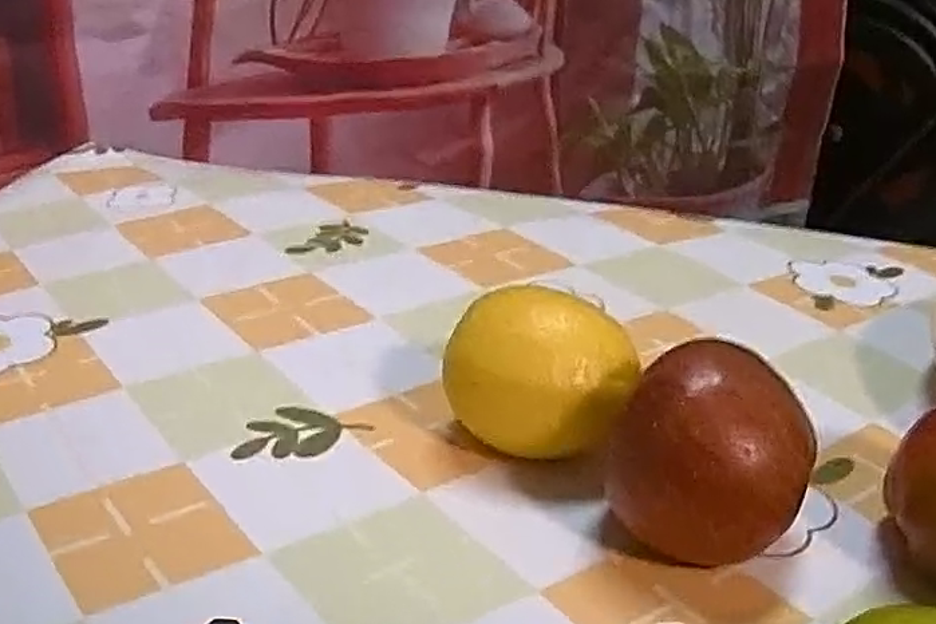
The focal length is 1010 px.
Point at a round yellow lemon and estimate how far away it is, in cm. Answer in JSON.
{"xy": [540, 368], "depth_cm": 30.4}
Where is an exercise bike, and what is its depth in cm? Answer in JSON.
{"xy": [919, 164], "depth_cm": 133.3}
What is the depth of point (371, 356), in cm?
39.0
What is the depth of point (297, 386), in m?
0.37
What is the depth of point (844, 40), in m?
1.36
